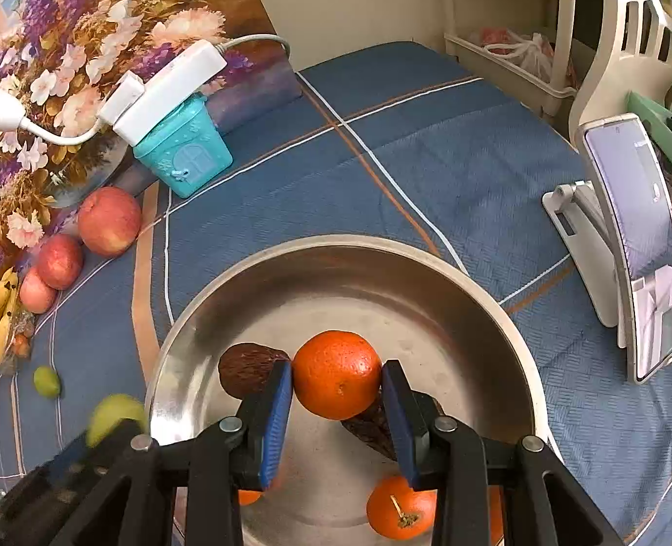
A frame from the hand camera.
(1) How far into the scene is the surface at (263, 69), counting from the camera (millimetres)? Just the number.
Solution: 276
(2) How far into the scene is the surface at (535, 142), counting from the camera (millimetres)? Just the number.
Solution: 213
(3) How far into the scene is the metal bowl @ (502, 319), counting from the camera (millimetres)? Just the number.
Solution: 131
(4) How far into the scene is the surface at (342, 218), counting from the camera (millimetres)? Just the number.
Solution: 217
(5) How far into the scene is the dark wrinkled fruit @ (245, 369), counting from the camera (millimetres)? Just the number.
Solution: 157
